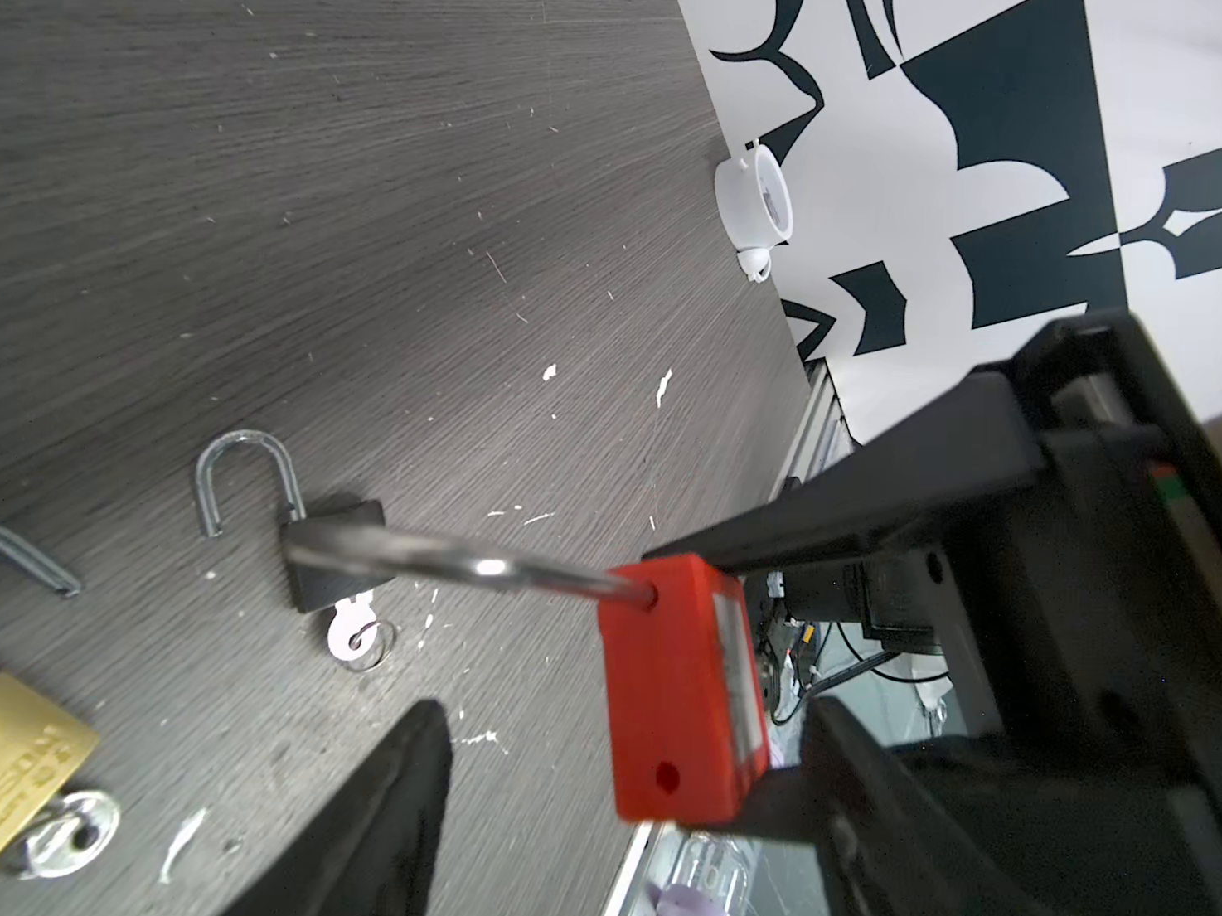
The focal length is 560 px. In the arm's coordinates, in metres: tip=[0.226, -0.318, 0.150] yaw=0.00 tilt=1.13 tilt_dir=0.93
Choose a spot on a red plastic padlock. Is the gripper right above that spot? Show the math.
Red plastic padlock: pixel (683, 696)
Spot straight below the gripper: (611, 737)
Error right in the image ≈ 0.005 m
Error up in the image ≈ 0.006 m
Image right, in the arm's axes = (cos(yaw), sin(yaw)) = (cos(0.00), sin(0.00)) = (1.000, 0.000)
Image up, in the arm's axes = (-sin(yaw), cos(yaw)) = (0.000, 1.000)
Move = error right × image right + error up × image up = 0.005 × (1.000, 0.000) + 0.006 × (0.000, 1.000) = (0.005, 0.006) m
Target = tip + move = (0.226, -0.318) + (0.005, 0.006) = (0.231, -0.312) m
Length of the move = √(0.005² + 0.006²) = 0.008 m
Lined up (within 0.02 m)? 0.008 < 0.02, so yes
